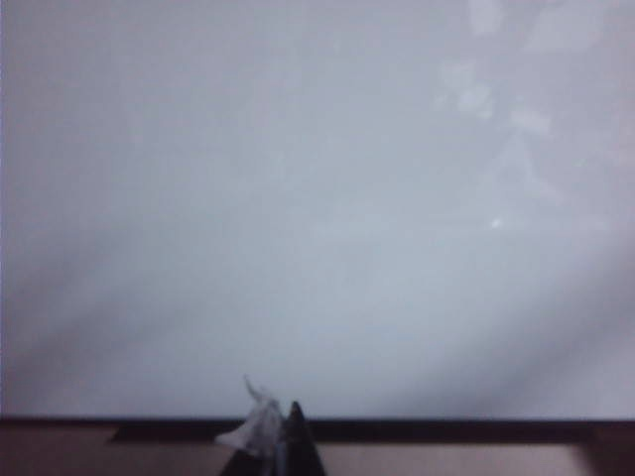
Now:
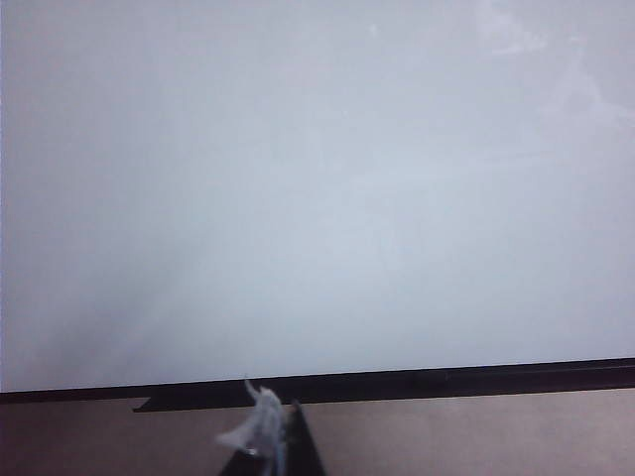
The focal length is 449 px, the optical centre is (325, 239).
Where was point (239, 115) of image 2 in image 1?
[228, 212]
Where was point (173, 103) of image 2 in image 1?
[172, 195]
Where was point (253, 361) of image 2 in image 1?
[213, 407]
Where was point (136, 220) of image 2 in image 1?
[124, 283]
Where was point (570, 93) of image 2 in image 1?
[484, 227]
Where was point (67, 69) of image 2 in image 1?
[81, 157]
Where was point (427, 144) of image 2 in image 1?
[376, 250]
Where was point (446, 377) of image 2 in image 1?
[376, 430]
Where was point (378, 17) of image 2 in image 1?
[347, 157]
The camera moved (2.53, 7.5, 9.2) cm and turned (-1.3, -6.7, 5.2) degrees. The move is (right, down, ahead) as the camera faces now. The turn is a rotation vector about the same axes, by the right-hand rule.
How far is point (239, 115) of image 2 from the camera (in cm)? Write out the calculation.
Same point in image 1: (228, 212)
Lens distortion: small
Without the rotation = (228, 212) rotated by (1.3, 6.7, -5.2) degrees = (279, 209)
Shift in y = 209 - 115 = 94 px
Pixels from centre = 209 - 239 = -30 px
Depth = (focal length * move down - pixels from centre * move ahead) / shift = (449 * 7.5 - (-30) * 9.2) / 94 = (3367.5 - (-276)) / 94 = 3643.5 / 94 = 38.8 cm
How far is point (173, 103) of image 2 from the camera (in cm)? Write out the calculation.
Same point in image 1: (172, 195)
Lens distortion: small
Without the rotation = (172, 195) rotated by (1.3, 6.7, -5.2) degrees = (225, 198)
Shift in y = 198 - 103 = 95 px
Pixels from centre = 198 - 239 = -41 px
Depth = (focal length * move down - pixels from centre * move ahead) / shift = (449 * 7.5 - (-41) * 9.2) / 95 = (3367.5 - (-377.2)) / 95 = 3744.7 / 95 = 39.4 cm
